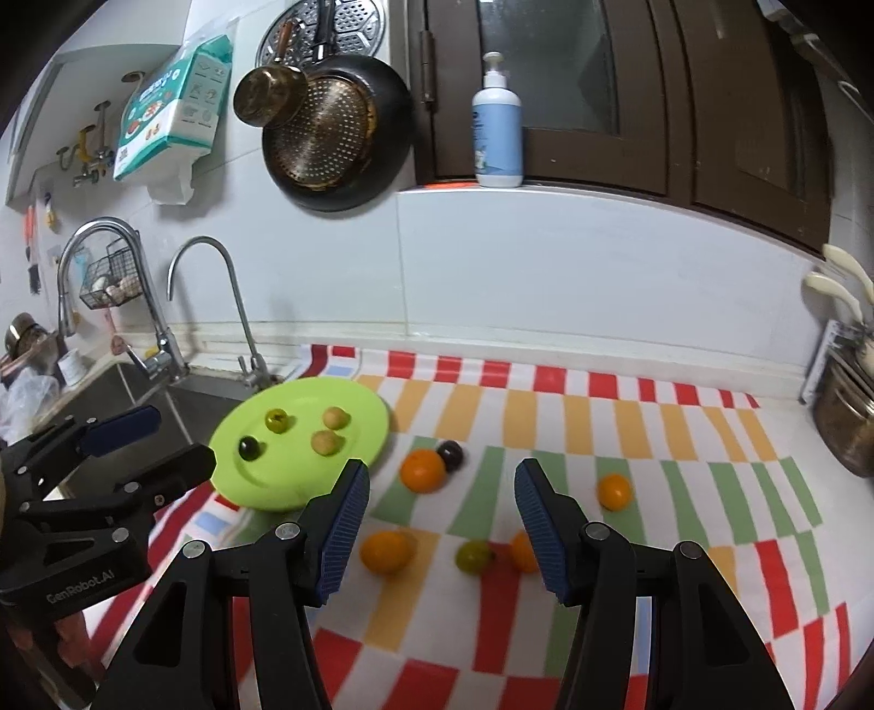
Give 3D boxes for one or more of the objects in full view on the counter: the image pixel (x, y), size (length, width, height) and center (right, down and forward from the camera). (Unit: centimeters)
orange fruit: [384, 552], [4.5, 2.7, 2.6], [-3.5, 15.0, 22.2] cm
orange fruit: [614, 491], [3.0, 2.5, 2.6], [15.8, 12.3, 25.2] cm
orange fruit: [423, 471], [4.0, 2.7, 3.3], [-1.2, 10.9, 28.9] cm

